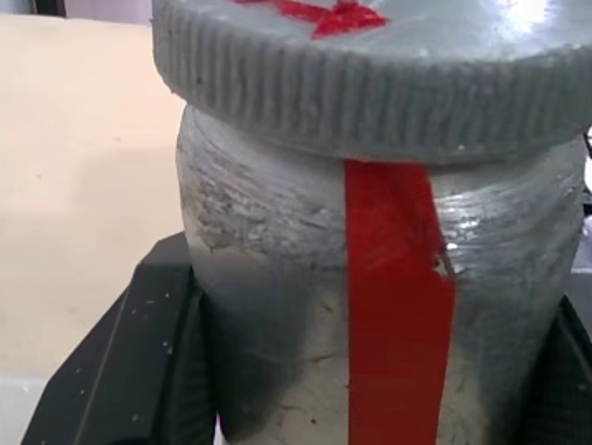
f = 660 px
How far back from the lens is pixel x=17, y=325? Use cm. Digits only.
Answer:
30.4
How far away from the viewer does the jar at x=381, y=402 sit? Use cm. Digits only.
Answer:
6.5
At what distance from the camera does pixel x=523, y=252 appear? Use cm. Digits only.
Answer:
6.1
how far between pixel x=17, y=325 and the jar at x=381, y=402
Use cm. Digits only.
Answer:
27.7
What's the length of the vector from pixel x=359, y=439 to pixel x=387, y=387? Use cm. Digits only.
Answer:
0.8
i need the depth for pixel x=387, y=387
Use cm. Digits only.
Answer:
6.4
